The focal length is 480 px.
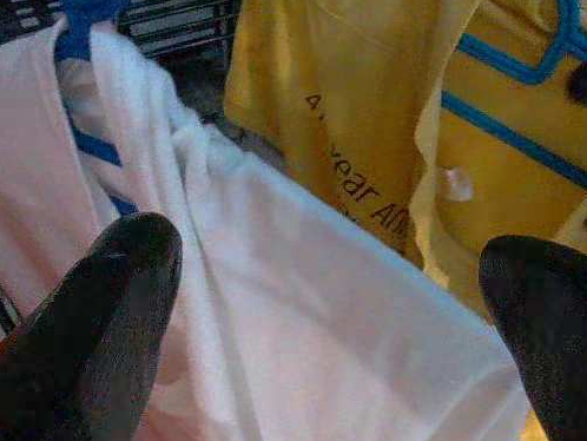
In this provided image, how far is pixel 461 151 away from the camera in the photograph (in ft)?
1.114

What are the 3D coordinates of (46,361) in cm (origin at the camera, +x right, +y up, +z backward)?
(-3.1, -1.8, -6.0)

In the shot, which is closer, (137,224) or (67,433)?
(67,433)

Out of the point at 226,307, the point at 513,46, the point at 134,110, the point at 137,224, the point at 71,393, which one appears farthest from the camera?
the point at 513,46

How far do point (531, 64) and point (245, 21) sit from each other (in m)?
0.236

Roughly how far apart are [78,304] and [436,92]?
254 millimetres

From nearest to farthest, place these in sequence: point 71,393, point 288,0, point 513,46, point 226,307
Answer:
point 71,393, point 226,307, point 513,46, point 288,0

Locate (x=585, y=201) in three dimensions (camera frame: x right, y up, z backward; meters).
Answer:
(0.174, 0.012, -0.281)

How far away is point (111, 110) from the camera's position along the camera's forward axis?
180mm

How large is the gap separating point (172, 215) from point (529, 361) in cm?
14.3

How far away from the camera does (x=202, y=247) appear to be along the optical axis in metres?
0.202

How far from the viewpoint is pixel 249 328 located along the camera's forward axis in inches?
8.81

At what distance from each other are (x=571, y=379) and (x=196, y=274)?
160 millimetres

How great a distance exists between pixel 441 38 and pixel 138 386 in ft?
0.829

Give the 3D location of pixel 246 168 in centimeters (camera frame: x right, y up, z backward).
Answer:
(-1.8, 2.1, -18.9)

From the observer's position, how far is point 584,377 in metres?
0.071

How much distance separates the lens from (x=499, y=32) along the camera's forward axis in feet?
0.892

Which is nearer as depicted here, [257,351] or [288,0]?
[257,351]

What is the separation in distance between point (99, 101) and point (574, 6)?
0.232m

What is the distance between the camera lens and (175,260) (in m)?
0.099

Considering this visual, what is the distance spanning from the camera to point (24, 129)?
222 millimetres

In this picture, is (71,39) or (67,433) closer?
(67,433)

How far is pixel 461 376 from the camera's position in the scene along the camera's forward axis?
191 mm
